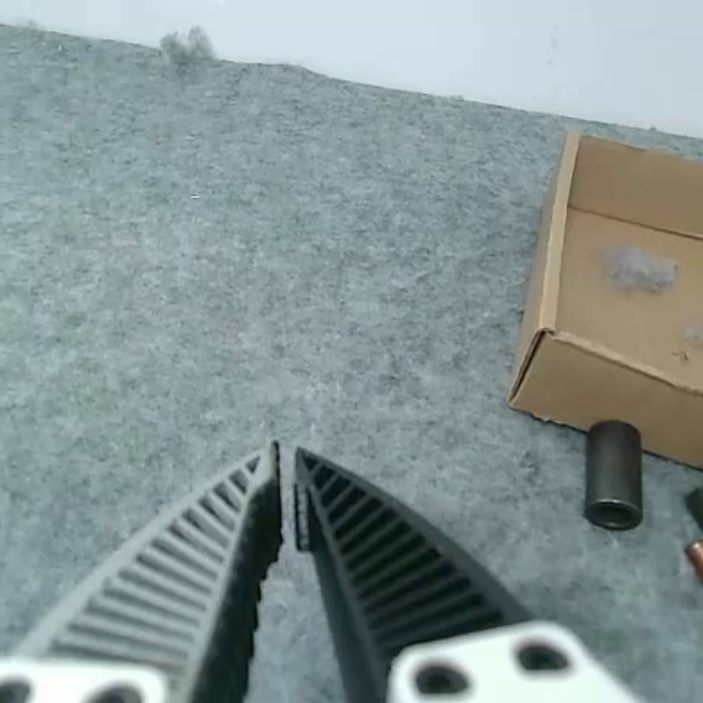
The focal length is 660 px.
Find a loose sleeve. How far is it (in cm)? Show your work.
Position in the image: (612, 472)
Endpoints: (613, 421), (613, 529)
Span in pixels = 529 - 421 = 108 px
Actual span ~ 3.5 cm
Depth = focal length * actual span / span in pixels = 660 * 3.5 / 108 = 21.4 cm
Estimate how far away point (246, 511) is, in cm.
10.5
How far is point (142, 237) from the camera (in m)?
0.274
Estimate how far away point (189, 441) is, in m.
0.210
